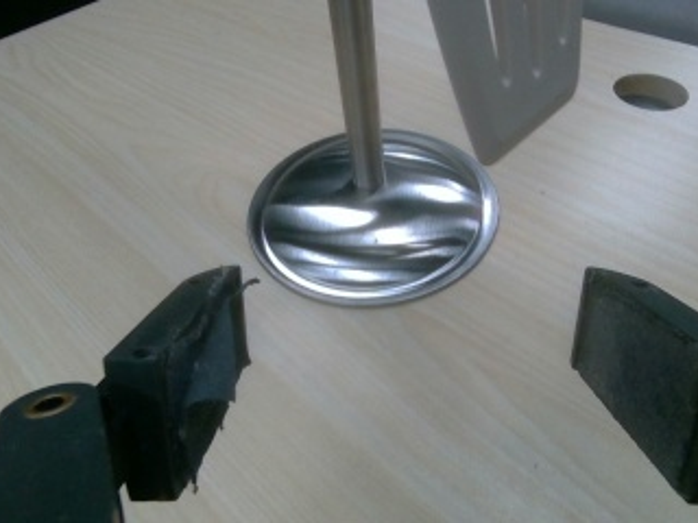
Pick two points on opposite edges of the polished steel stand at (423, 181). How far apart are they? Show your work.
True size ≈ 12.5 cm
Edge pixels: (320, 141), (497, 210)
Apparent size = √((497 - 320)² + (210 - 141)²) = 190 px
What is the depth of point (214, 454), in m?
0.20
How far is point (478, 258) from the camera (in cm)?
25.5
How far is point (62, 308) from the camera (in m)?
0.26
